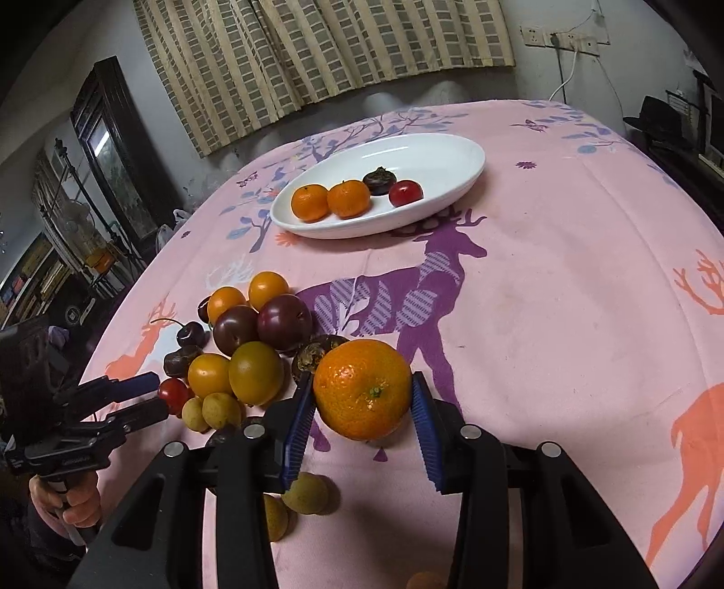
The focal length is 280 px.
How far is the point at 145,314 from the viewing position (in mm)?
325

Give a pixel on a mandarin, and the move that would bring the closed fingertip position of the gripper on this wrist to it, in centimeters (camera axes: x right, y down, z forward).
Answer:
(362, 394), offset (-0.2, -0.4, -2.9)

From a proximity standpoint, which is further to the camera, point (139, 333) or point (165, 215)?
point (165, 215)

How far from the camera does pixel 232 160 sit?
1155mm

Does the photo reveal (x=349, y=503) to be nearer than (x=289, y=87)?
Yes

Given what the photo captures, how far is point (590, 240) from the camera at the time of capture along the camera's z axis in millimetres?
160

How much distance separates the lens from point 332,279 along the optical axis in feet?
0.74

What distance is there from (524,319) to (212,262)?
0.37m

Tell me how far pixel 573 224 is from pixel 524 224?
4.6 centimetres

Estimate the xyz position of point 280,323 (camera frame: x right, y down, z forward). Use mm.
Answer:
(-53, 10, 174)

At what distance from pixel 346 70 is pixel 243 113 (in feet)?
1.71

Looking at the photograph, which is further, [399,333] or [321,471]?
[399,333]

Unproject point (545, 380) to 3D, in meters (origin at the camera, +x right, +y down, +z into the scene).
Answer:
(0.093, 0.037, 0.118)

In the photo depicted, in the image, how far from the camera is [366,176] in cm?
29.0

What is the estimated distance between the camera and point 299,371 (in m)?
0.16

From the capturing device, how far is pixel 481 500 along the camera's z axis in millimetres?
48

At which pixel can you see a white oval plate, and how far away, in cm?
[453,149], 29.9 cm

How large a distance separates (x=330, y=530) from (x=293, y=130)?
1288 mm

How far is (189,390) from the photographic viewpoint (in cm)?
18.8
